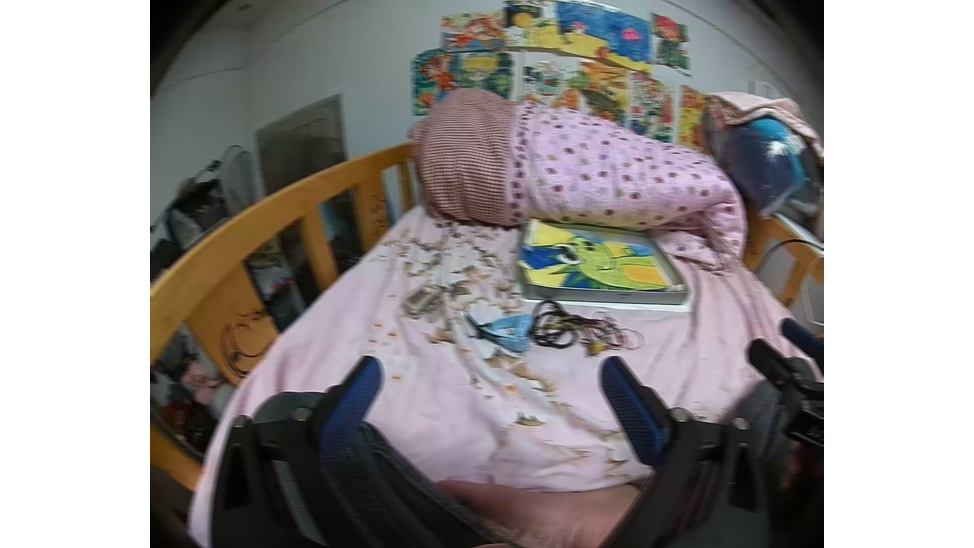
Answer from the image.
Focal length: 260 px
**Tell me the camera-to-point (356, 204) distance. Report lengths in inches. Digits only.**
20.3

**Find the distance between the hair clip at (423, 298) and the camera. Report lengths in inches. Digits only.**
16.0

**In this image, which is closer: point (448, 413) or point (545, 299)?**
point (448, 413)

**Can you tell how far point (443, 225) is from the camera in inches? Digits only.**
26.1

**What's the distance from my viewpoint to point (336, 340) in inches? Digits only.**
12.9

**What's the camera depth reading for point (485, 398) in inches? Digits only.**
10.8

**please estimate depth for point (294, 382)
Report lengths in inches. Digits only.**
9.8

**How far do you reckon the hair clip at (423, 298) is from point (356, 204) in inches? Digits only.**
12.0

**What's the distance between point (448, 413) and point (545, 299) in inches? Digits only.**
10.2

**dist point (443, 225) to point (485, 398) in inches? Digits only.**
19.5

